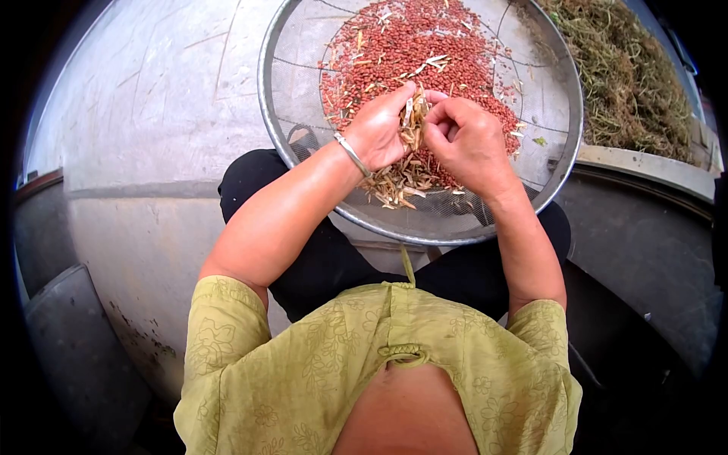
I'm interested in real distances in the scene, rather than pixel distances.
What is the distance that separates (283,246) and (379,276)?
0.275 m

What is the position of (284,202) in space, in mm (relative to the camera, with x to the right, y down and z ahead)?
(-87, -29, 216)

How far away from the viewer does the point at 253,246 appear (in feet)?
0.707

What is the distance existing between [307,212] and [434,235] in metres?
0.188

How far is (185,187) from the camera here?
687 millimetres

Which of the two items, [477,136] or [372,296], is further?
[372,296]

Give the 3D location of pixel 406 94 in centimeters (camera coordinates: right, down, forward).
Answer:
(3.4, -14.7, 21.8)

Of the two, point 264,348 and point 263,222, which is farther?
point 263,222

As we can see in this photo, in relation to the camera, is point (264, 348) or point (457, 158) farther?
point (457, 158)

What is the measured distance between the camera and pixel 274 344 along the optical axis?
0.156 metres

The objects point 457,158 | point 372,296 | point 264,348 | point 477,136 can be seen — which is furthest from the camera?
point 372,296

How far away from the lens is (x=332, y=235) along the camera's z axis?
36.8cm

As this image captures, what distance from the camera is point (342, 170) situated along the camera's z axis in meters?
0.229

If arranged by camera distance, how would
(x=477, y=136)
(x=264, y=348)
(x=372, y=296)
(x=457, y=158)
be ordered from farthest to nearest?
1. (x=372, y=296)
2. (x=457, y=158)
3. (x=477, y=136)
4. (x=264, y=348)

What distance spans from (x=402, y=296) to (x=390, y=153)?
0.162 m

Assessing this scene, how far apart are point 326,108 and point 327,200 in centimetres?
19.0

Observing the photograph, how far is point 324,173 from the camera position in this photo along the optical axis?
0.220 m

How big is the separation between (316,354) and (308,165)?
0.180 meters

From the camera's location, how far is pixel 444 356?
0.664 ft

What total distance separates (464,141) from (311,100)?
250mm

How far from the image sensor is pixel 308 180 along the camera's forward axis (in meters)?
0.219

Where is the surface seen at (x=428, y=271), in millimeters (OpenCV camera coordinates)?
(117, 83, 490)

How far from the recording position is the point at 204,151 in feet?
2.047
